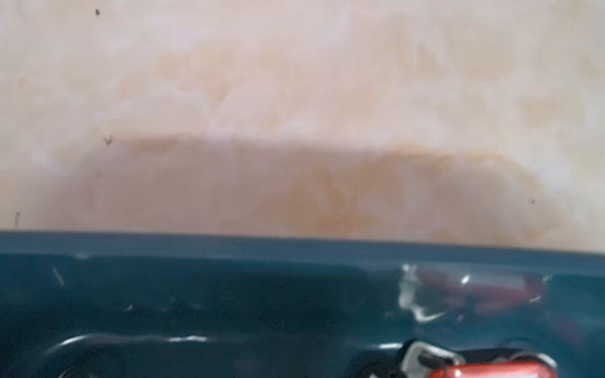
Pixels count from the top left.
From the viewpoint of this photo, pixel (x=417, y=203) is 18 cm away.
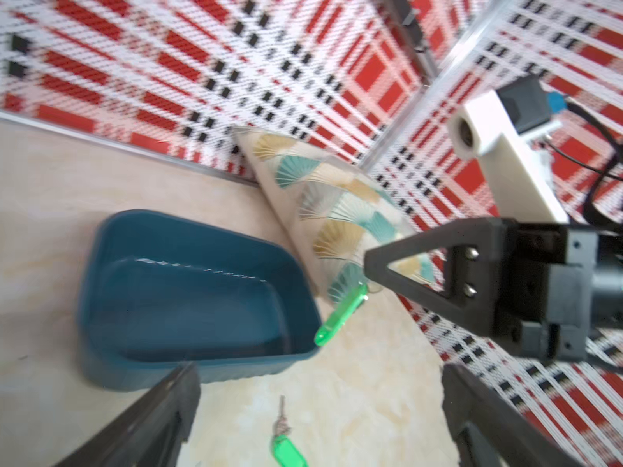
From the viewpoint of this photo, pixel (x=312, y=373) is 37 cm away.
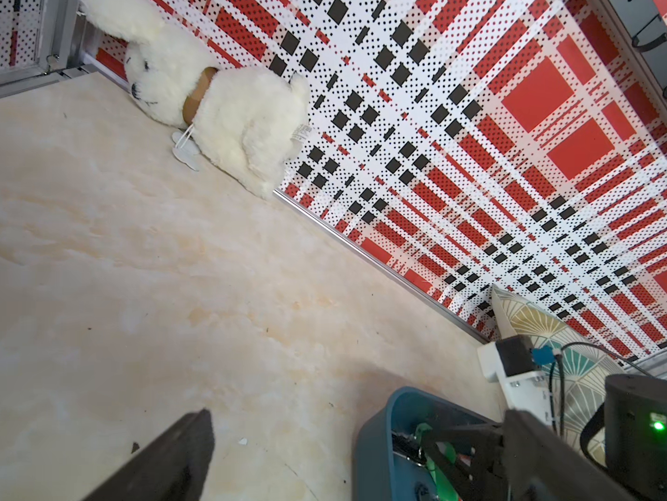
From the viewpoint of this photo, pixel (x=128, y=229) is 32 cm away.
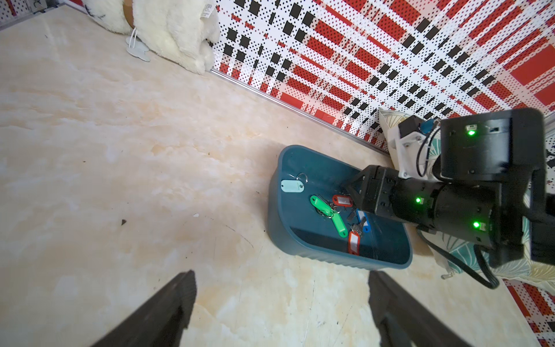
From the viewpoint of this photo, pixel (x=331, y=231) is 35 cm away.
